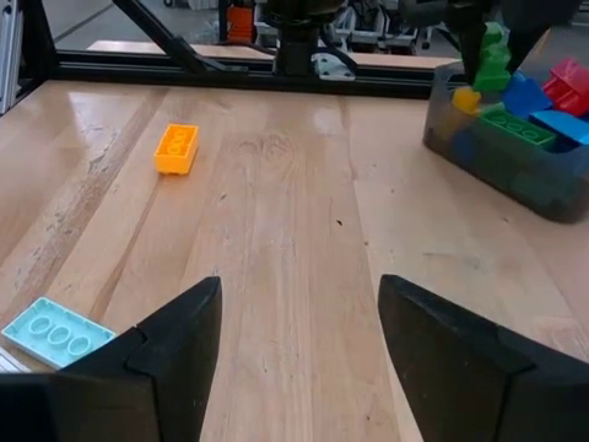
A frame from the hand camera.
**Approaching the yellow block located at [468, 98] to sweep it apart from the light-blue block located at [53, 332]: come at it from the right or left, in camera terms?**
Left

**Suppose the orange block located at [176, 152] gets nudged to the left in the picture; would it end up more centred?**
No

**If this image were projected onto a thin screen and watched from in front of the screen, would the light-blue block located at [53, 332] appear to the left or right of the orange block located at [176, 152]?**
Left

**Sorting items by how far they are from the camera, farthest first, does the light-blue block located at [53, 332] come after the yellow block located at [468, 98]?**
Yes

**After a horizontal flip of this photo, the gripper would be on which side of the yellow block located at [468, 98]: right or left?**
Right

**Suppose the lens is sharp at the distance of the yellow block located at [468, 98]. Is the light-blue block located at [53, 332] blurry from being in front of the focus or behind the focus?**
In front of the focus

